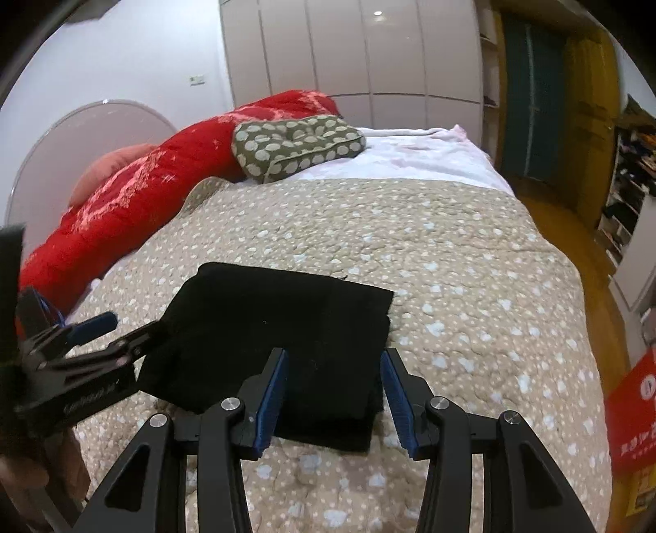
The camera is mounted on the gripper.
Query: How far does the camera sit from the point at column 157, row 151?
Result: 533 mm.
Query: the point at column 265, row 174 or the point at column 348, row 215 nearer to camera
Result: The point at column 348, row 215.
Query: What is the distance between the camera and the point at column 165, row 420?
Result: 63 mm.
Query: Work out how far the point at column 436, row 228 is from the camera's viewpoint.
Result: 351 mm.
